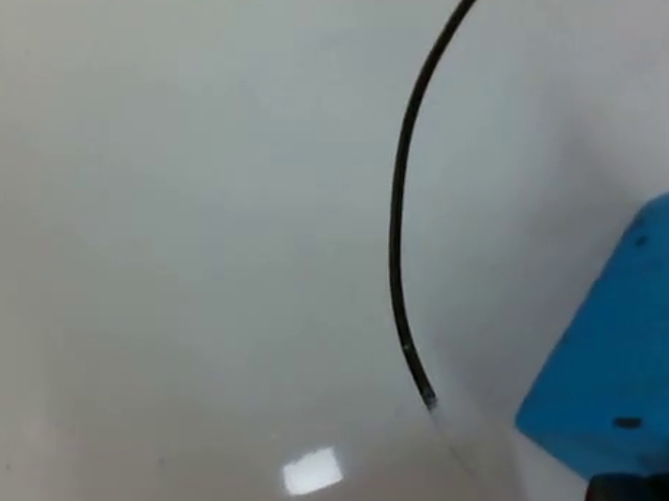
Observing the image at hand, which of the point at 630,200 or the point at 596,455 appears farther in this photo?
the point at 630,200

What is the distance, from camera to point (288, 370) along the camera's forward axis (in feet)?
0.46

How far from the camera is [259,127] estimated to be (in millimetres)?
147

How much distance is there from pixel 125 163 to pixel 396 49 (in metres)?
0.05

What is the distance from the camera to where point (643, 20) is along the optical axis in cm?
17.2

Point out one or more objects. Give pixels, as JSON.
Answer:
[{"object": "blue cube", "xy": [653, 326]}]

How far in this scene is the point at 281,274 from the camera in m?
0.14

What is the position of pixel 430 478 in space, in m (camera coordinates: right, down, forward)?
(0.016, 0.038, 0.145)

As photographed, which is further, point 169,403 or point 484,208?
point 484,208

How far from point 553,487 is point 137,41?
3.99 inches

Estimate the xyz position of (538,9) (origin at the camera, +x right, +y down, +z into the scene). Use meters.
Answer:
(0.037, -0.044, 0.166)

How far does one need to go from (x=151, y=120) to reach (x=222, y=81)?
1.4cm

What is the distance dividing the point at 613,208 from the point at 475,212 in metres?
0.03

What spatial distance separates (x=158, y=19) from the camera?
146 mm

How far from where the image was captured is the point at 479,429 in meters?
0.15

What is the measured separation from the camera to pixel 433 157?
0.15 metres

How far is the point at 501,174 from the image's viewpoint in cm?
15.8
